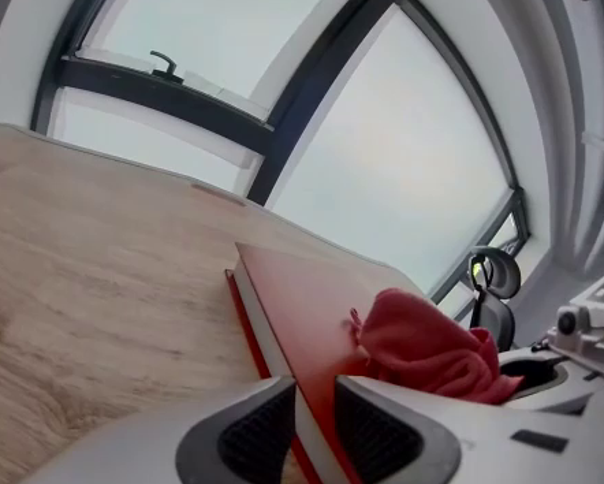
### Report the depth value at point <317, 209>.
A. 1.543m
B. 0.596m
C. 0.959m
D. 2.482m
C

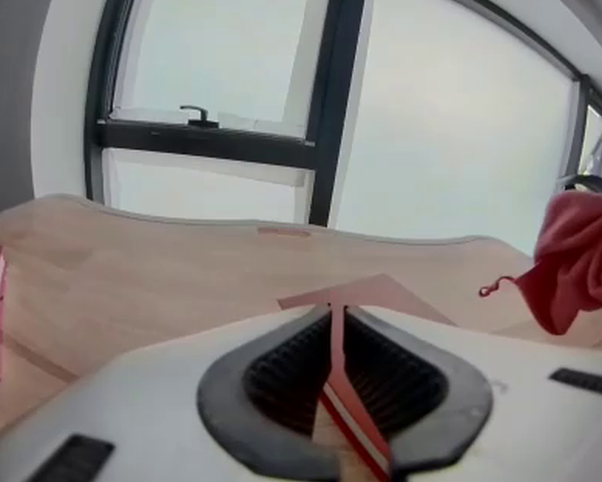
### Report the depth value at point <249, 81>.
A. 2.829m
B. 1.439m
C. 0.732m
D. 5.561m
C

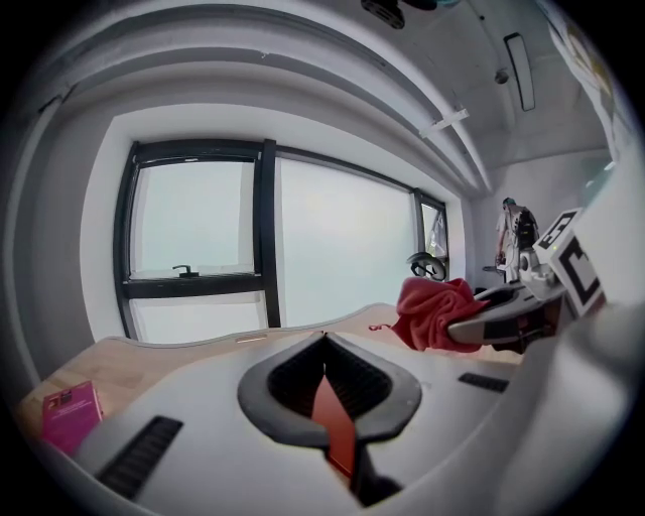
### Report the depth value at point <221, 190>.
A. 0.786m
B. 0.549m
A

